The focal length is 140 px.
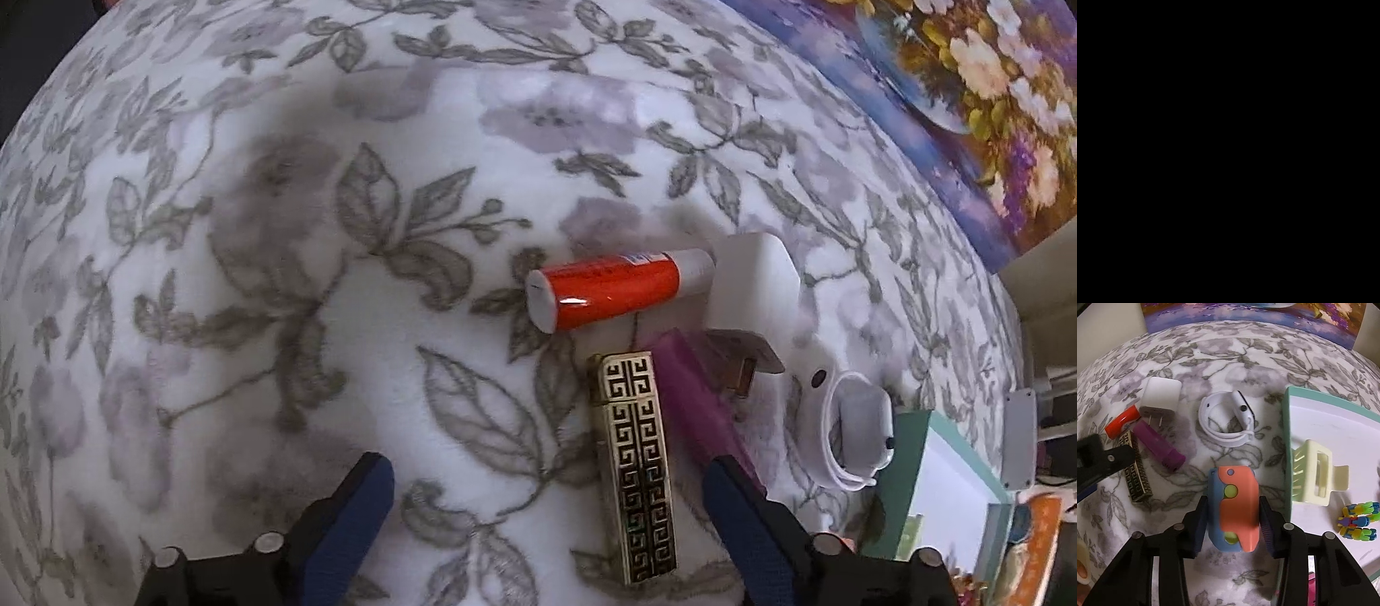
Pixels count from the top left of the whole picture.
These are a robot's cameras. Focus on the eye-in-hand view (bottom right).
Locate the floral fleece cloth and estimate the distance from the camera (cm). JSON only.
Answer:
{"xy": [1243, 361], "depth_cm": 17.3}

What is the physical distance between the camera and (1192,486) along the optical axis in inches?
5.03

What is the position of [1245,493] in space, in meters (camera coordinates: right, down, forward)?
(0.012, 0.029, 0.103)

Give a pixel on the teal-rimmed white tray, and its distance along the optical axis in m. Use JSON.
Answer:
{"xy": [1287, 443], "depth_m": 0.114}

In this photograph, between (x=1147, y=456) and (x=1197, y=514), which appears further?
(x=1147, y=456)

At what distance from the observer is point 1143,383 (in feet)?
0.580

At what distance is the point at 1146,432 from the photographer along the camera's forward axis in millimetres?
138

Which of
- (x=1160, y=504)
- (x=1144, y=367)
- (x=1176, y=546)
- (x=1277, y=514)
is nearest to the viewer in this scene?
(x=1176, y=546)

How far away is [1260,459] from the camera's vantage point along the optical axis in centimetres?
13.2

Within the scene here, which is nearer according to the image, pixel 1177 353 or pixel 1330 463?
pixel 1330 463

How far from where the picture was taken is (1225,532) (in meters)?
0.096

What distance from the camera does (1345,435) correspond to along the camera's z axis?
0.435 ft

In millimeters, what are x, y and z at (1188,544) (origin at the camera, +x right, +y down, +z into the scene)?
(-23, 49, 65)

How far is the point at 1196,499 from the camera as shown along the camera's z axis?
0.407ft

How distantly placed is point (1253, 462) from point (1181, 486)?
0.072m

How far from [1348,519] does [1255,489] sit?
0.099 meters

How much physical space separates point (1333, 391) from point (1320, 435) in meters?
0.094

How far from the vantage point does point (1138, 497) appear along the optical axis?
0.112 meters

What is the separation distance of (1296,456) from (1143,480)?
0.140 m

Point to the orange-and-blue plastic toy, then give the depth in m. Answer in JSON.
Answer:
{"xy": [1234, 508], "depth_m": 0.100}

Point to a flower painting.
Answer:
[1255,312]
